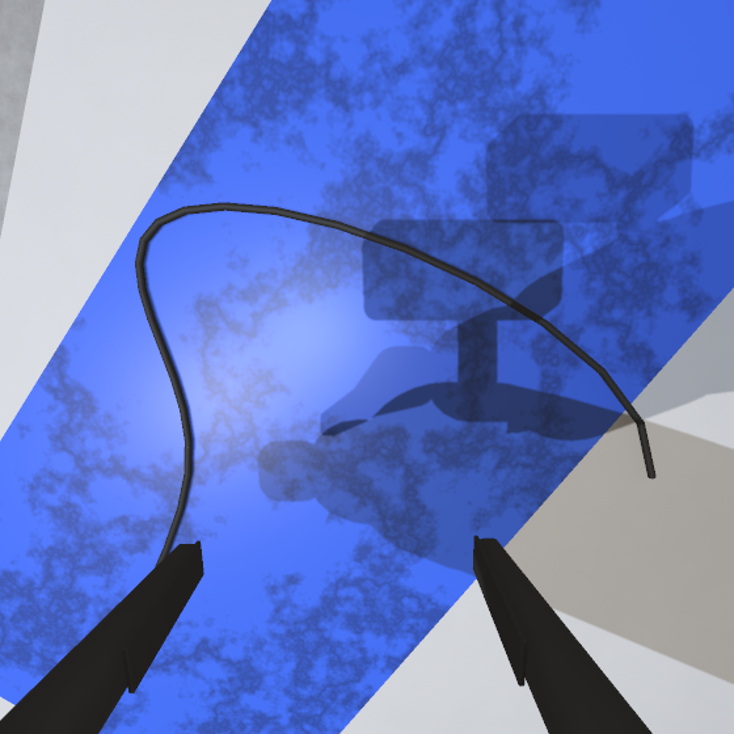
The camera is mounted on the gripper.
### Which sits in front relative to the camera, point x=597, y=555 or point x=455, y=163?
point x=455, y=163

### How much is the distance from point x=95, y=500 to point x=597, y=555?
around 0.259 meters

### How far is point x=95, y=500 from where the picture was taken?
around 0.191 meters

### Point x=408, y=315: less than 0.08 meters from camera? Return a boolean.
false

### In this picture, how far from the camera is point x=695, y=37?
around 0.157 meters

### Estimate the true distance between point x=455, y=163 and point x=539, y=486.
around 0.159 meters

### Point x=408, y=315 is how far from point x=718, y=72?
around 0.164 meters

